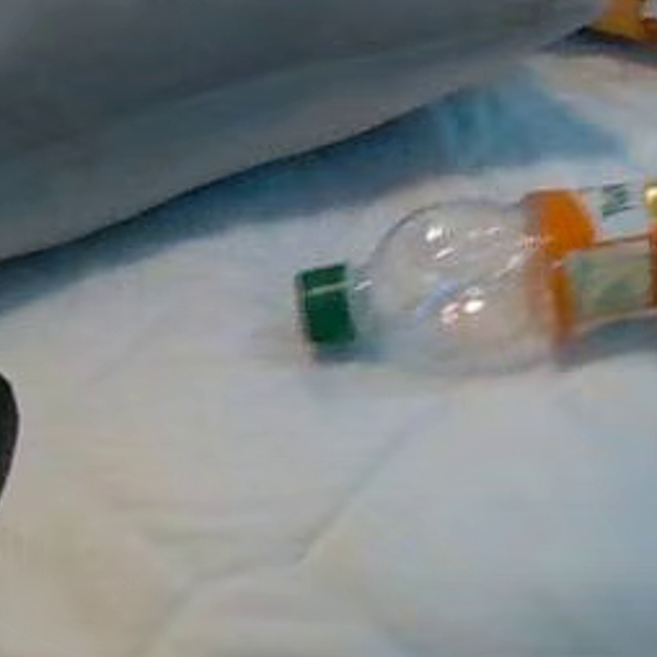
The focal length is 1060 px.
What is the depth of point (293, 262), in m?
0.44
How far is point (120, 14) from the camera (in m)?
0.39
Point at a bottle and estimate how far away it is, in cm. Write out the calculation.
Location: (472, 280)
Edges: (556, 189), (580, 332)
Span in the image = √((580 - 556)² + (332 - 189)²) = 145 px
Actual span ≈ 5.0 cm
Distance from the camera = focal length · actual span / span in the image = 1060 · 5.0 / 145 = 36.6 cm
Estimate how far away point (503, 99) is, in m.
0.50
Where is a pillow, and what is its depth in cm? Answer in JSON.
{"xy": [47, 27], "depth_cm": 38.1}
